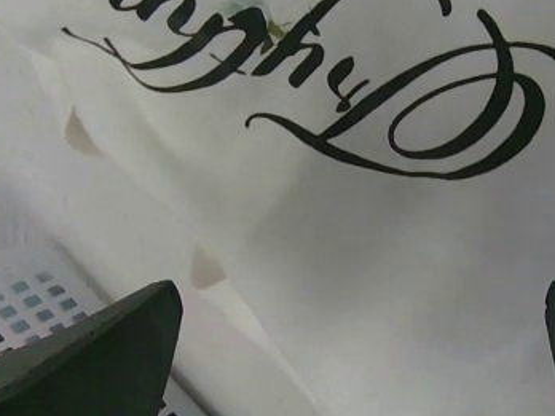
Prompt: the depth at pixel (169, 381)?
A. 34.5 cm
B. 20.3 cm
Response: A

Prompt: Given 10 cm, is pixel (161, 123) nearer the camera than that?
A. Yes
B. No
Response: B

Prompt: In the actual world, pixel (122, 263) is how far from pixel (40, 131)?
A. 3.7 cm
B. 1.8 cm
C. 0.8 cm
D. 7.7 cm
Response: D

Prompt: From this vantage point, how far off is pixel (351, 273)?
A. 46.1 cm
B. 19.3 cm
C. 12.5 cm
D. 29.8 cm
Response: B

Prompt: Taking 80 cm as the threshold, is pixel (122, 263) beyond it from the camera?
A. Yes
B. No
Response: B

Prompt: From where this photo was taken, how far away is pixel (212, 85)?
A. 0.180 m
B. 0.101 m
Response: A

